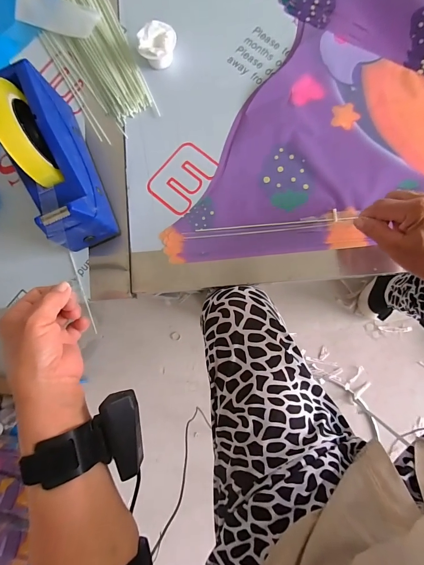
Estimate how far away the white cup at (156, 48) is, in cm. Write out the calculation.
Edge pixels: (157, 20), (157, 69)
Physical size ≈ 6.9 cm
Apparent size = 69 − 20 = 49 px
Focal length ≈ 300 px
Depth = focal length × physical size ÷ apparent size = 300 × 6.9 ÷ 49 = 42.2 cm
